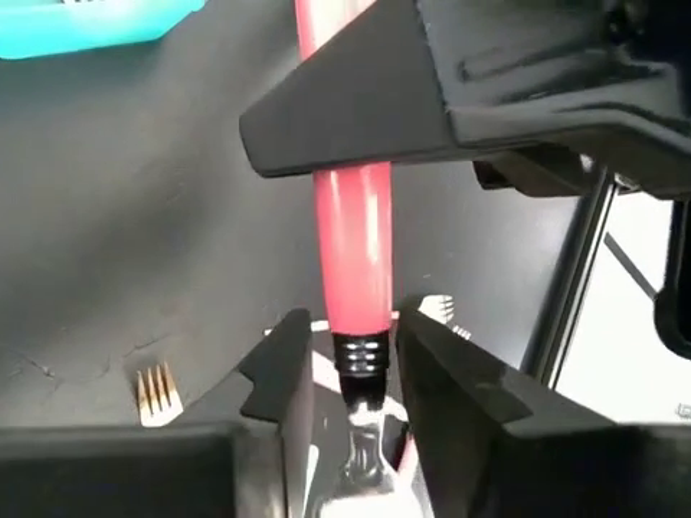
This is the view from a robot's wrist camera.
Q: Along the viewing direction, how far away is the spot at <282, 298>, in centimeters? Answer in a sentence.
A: In this image, the depth of the spot at <282, 298> is roughly 32.2 centimeters.
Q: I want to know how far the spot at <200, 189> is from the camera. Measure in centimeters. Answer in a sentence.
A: The depth of the spot at <200, 189> is 29.0 centimeters.
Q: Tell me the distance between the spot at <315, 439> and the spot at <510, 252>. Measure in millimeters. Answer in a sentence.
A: The spot at <510, 252> lies at a distance from the spot at <315, 439> of about 269 millimeters.
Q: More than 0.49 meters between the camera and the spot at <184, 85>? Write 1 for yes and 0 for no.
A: 0
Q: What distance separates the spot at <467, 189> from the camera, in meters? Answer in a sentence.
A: In this image, the depth of the spot at <467, 189> is roughly 0.443 meters.
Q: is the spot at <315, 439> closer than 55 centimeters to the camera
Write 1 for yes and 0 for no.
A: 1
